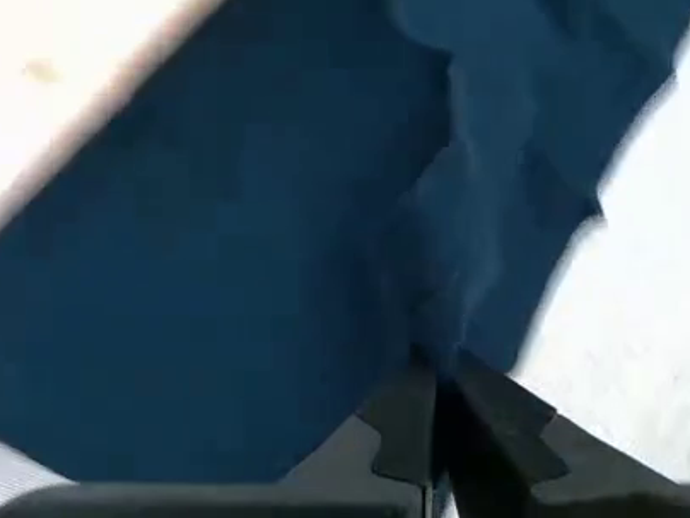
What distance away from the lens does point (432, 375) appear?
0.087 m

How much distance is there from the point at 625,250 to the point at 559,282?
0.057m

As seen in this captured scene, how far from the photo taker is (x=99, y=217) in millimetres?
218

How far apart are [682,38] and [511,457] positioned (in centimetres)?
38.4

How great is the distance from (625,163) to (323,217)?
204mm

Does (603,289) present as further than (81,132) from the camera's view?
Yes

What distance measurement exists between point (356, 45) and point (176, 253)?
0.408 ft

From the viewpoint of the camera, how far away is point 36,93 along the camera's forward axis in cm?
21.9

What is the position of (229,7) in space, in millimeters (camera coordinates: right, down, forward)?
(-49, -108, 243)

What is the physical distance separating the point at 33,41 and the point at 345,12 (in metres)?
0.128

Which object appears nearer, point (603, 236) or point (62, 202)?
point (62, 202)

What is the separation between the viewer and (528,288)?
0.290 meters

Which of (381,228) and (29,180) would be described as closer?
(29,180)

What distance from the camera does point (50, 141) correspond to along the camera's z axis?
0.218 metres

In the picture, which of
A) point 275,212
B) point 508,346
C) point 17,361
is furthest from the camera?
point 508,346

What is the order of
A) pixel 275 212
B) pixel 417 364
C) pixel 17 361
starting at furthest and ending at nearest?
1. pixel 275 212
2. pixel 17 361
3. pixel 417 364

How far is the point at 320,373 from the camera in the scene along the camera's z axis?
0.790 feet

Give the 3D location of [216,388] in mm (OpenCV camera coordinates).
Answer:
(-52, 53, 227)

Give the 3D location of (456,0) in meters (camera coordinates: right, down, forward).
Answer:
(0.056, -0.129, 0.275)

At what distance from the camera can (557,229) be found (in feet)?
0.979

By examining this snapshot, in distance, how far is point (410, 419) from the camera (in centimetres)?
7.0

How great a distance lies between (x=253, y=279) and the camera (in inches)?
9.23

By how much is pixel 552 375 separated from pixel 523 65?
16.8 cm
